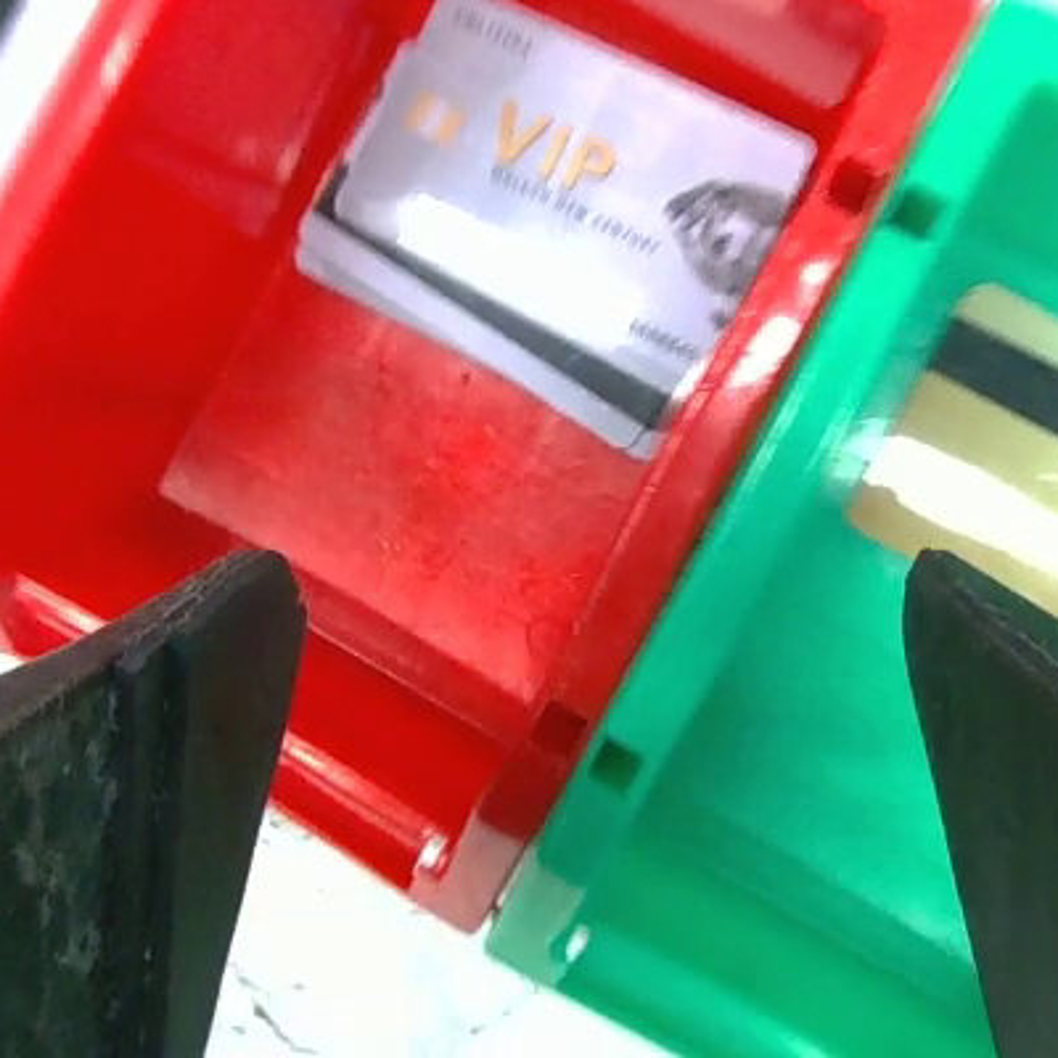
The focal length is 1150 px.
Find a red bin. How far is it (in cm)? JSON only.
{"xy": [157, 403], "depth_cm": 23.4}
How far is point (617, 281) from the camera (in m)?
0.24
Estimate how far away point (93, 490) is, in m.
0.23
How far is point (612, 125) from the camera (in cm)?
24.0
